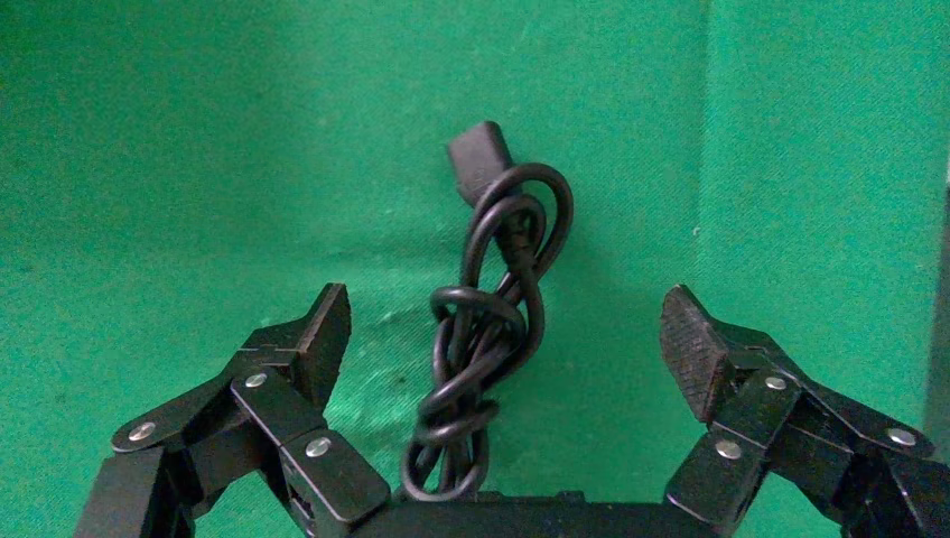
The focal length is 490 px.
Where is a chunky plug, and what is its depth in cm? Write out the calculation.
Location: (480, 158)
Edge pixels: (455, 174), (508, 151)
Size in the image = √((508 - 455)² + (174 - 151)²) = 58 px
True size ≈ 2.3 cm
Depth = focal length · true size / size in the image = 490 · 2.3 / 58 = 19.4 cm
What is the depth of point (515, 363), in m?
0.19
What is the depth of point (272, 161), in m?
0.21
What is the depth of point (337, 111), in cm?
20.5
